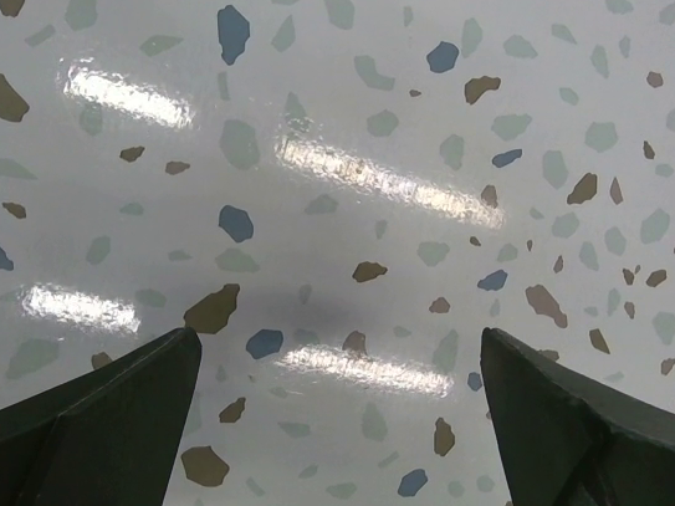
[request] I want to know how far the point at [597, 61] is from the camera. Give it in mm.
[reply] 227 mm.
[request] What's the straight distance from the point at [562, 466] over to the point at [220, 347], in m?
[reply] 0.145 m.
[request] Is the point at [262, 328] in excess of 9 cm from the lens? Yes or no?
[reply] Yes.
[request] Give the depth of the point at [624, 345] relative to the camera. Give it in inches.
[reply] 9.7 in.
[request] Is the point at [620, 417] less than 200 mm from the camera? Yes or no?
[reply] Yes.
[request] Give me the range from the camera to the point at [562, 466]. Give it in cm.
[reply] 8.7 cm.
